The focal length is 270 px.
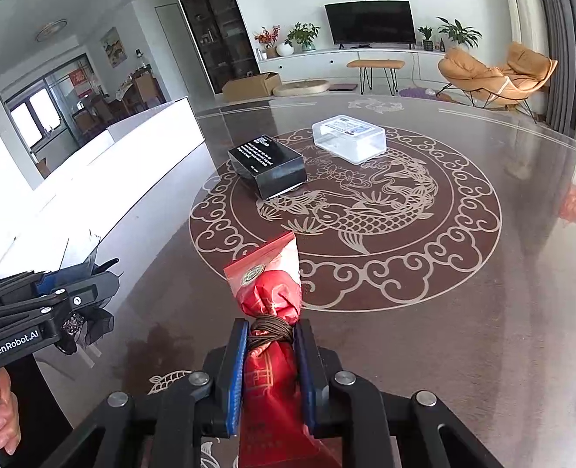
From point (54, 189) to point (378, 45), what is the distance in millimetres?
2956

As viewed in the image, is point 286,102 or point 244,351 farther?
point 286,102

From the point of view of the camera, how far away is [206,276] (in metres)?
0.24

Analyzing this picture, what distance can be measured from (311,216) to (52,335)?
0.24 metres

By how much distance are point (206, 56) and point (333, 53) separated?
5.672ft

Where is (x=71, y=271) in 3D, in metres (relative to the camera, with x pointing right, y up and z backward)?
(-0.177, -0.027, -0.166)

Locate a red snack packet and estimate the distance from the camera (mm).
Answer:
(272, 291), 119 mm

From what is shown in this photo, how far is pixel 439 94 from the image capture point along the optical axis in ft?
5.54

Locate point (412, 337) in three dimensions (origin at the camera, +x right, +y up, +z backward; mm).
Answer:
(87, -68, -160)

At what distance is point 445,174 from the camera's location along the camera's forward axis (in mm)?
282

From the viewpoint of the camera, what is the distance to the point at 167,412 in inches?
2.13

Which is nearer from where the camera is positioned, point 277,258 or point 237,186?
point 277,258

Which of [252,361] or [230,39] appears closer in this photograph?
[252,361]

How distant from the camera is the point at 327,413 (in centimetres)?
6.1

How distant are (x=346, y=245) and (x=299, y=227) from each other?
0.05 metres

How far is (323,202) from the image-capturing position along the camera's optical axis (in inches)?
11.12

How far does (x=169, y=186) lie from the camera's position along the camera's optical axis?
0.40m

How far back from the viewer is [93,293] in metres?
0.15
